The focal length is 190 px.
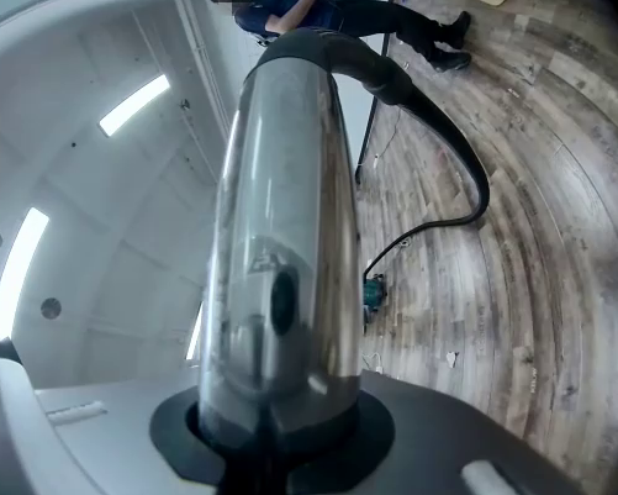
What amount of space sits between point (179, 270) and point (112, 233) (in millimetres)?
1553

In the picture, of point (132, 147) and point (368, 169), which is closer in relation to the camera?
point (132, 147)

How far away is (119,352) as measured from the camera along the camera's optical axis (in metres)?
1.664

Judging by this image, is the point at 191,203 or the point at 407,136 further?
the point at 191,203

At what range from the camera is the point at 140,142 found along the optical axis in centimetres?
200.8

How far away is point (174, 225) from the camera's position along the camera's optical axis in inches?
117.25

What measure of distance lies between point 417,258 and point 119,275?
3.663 metres

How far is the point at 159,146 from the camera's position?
2403mm

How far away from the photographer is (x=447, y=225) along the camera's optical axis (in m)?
1.137

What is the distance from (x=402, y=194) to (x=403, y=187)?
0.076 m

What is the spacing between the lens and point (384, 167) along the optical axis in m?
2.401

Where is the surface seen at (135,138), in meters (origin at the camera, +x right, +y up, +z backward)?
(-2.524, 1.751, -1.907)

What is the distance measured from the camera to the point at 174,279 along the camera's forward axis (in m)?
3.018

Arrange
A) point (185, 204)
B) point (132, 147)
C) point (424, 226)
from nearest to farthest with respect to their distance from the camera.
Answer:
point (424, 226) → point (132, 147) → point (185, 204)

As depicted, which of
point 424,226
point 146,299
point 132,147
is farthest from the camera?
point 146,299

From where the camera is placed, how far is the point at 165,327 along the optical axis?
270.3 centimetres

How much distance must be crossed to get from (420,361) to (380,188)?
2166 mm

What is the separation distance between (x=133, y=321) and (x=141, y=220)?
1.659 meters

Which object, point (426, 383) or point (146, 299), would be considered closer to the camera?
point (426, 383)

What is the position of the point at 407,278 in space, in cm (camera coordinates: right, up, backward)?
(90.3, -26.4, -162.8)

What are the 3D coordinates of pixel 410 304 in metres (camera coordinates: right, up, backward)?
(0.889, -0.471, -1.515)

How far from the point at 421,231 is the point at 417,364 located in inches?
40.86

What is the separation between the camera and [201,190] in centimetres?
368.9
